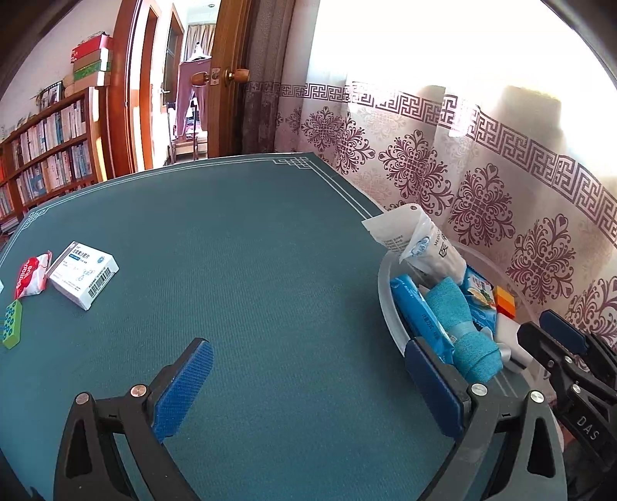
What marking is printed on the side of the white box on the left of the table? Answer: a barcode
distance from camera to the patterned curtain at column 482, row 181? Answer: 27.6cm.
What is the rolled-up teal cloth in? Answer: a clear plastic bowl
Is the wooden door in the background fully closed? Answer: No, the door is standing open.
